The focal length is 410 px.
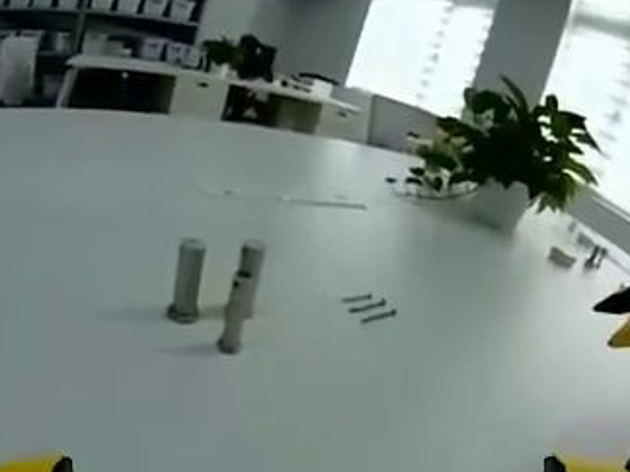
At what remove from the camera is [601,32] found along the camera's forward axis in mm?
2036

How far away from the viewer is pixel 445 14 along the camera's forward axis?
10.898ft

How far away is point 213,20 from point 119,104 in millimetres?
1948

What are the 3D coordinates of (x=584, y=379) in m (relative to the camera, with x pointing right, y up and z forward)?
(0.333, -0.164, 0.406)

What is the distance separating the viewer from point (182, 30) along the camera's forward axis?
15.511ft

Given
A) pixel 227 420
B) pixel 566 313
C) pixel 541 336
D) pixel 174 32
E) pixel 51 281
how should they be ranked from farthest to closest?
pixel 174 32 > pixel 566 313 > pixel 541 336 > pixel 51 281 > pixel 227 420

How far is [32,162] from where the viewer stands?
520mm

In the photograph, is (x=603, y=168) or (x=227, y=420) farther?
(x=603, y=168)

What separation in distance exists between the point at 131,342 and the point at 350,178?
2.288 feet

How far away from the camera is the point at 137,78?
150.43 inches

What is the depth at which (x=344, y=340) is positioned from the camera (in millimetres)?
350

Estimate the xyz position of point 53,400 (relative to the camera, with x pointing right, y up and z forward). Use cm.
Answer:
(-15.9, -9.6, 19.9)

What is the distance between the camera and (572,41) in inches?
88.29

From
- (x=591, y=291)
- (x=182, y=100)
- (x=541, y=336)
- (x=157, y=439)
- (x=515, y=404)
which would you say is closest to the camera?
(x=157, y=439)

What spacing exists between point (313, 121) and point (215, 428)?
135.67 inches

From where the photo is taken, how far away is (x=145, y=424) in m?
0.21

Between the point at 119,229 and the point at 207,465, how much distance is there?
0.30 m

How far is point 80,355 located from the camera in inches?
9.46

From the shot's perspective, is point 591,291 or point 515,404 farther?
point 591,291

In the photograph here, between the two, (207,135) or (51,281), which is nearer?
(51,281)

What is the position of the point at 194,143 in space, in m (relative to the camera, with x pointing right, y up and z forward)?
(-0.251, 0.199, 0.831)

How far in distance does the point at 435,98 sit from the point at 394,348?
3.49 m

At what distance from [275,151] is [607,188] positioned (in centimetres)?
222.3
